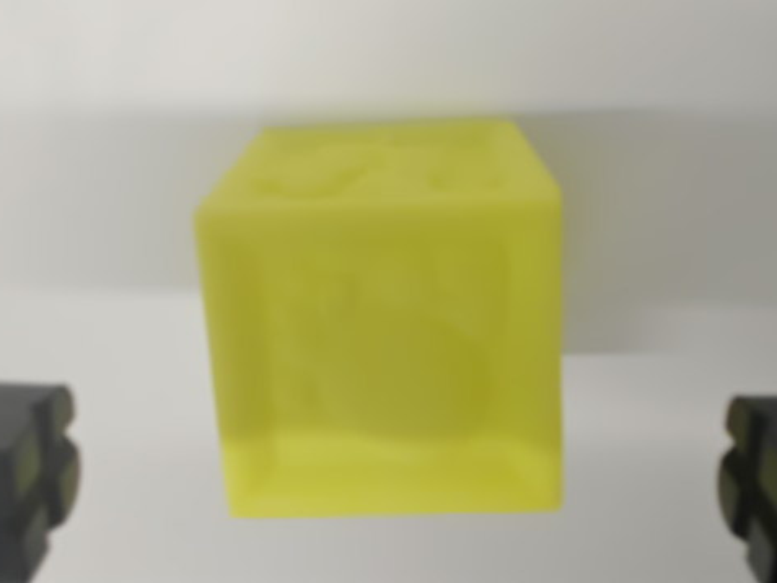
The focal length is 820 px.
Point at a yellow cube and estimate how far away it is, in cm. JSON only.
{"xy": [381, 258], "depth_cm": 12.6}
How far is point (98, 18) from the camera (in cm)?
16.3
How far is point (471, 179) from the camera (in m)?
0.132
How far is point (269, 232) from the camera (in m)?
0.125
